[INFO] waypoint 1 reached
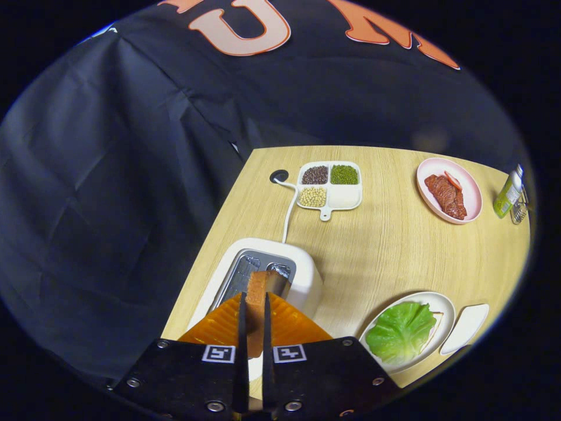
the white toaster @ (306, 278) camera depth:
7 inches.
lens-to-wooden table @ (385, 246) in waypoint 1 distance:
13 inches.
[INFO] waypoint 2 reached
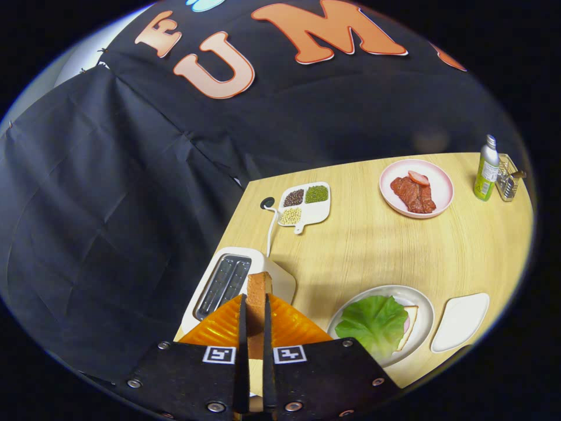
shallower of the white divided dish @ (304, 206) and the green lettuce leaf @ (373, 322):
The green lettuce leaf.
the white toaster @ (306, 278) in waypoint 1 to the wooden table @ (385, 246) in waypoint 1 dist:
9 inches.
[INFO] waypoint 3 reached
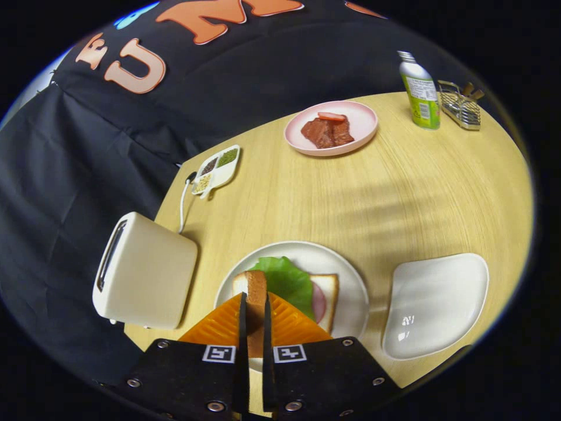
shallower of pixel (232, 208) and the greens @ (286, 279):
The greens @ (286, 279).
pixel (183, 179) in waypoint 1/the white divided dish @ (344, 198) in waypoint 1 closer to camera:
The white divided dish @ (344, 198) in waypoint 1.
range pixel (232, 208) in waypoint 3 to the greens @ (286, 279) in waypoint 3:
9 inches.
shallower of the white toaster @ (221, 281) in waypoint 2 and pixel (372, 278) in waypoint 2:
The white toaster @ (221, 281) in waypoint 2.
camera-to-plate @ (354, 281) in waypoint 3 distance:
7 inches.
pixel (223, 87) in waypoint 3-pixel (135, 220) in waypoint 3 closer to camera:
Pixel (135, 220) in waypoint 3.
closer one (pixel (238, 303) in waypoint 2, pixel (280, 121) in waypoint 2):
Pixel (238, 303) in waypoint 2.
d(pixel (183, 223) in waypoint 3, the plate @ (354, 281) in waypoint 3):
17 inches.
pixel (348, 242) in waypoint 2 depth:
16 inches.
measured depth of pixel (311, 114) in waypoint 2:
23 inches.
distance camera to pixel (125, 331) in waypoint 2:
19 inches.
